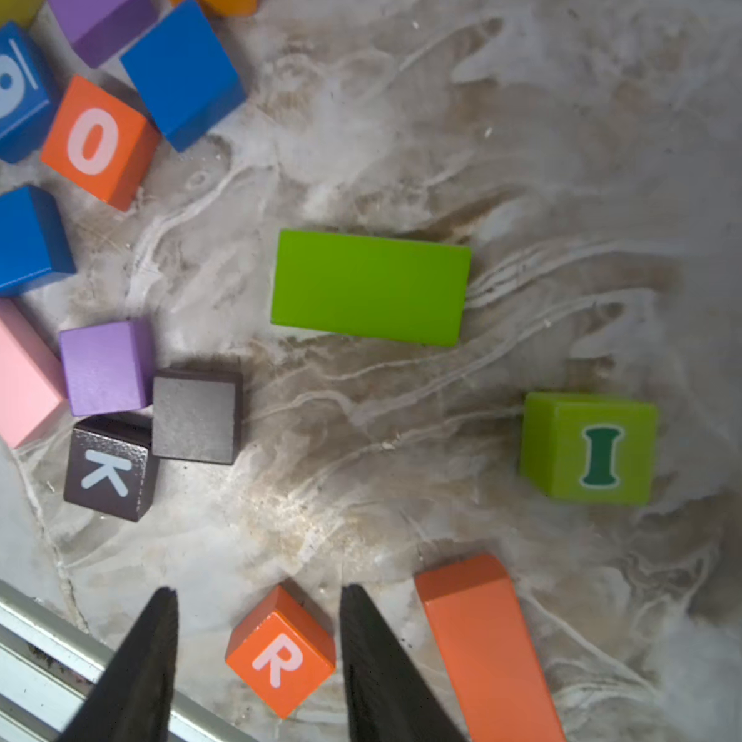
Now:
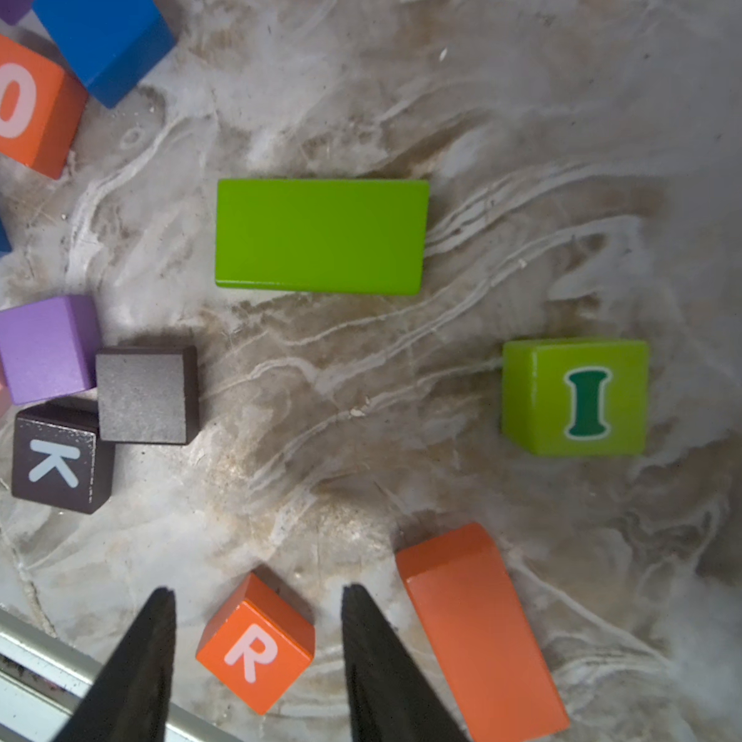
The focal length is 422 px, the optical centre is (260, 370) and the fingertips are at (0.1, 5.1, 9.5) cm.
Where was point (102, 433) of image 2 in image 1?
[153, 449]
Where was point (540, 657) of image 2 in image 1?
[542, 680]
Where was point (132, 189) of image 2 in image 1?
[194, 226]
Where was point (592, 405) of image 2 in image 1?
[605, 459]
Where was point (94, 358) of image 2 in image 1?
[152, 379]
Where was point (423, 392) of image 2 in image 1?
[450, 431]
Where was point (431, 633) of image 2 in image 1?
[445, 653]
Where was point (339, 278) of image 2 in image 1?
[384, 327]
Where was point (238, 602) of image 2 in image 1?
[269, 612]
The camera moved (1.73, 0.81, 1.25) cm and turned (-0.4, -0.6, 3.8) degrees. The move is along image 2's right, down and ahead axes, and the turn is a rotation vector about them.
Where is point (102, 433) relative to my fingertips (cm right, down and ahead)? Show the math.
Match in image 1: (153, 449)
Lens distortion: small
Corrected for the turn = (153, 449) rotated by (0.4, 0.6, -3.8) degrees = (163, 453)
Parallax in x = 163 - 102 = 61 px
Pixels from centre = 163 - 260 = -97 px
Depth = (focal length * move right - pixels from centre * move ahead) / parallax = (422 * 1.73 - (-97) * 1.25) / 61 = (730.06 - (-121.25)) / 61 = 851.31 / 61 = 14.0 cm
Right of the camera = (x - centre x) * depth / focal length = (102 - 260) * 14.0 / 422 = -5.2 cm
Down from the camera = (y - centre y) * depth / focal length = (433 - 370) * 14.0 / 422 = 2.1 cm
From the fingertips = (right, down, depth) - fingertips = (-5.2, 2.1, 14.0) - (0.1, 5.1, 9.5) = (-5.3, -3.0, 4.5) cm
Would the fingertips close on that exact spot? no
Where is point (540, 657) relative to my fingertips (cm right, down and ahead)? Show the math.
Match in image 1: (542, 680)
Lens distortion: small
Corrected for the turn = (542, 680) rotated by (0.4, 0.6, -3.8) degrees = (567, 658)
Parallax in x = 567 - 540 = 27 px
Pixels from centre = 567 - 260 = 307 px
Depth = (focal length * move right - pixels from centre * move ahead) / parallax = (422 * 1.73 - 307 * 1.25) / 27 = (730.06 - 383.75) / 27 = 346.31 / 27 = 12.8 cm
Right of the camera ~ 8.5 cm
Down from the camera ~ 8.1 cm
From the fingertips = (right, down, depth) - fingertips = (8.5, 8.1, 12.8) - (0.1, 5.1, 9.5) = (8.4, 3.0, 3.3) cm
Would the fingertips close on that exact spot? no
